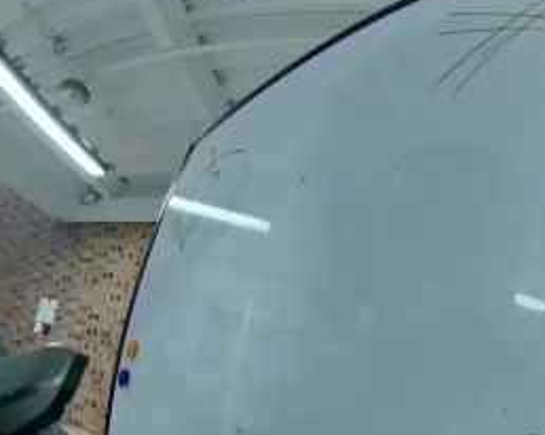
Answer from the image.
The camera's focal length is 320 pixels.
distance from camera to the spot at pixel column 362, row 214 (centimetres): 21.0
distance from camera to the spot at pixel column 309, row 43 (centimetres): 165.5
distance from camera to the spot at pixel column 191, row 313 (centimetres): 35.7
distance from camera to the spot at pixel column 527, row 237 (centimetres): 11.2
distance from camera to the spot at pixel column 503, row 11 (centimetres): 21.8
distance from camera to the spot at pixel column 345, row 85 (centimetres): 34.1
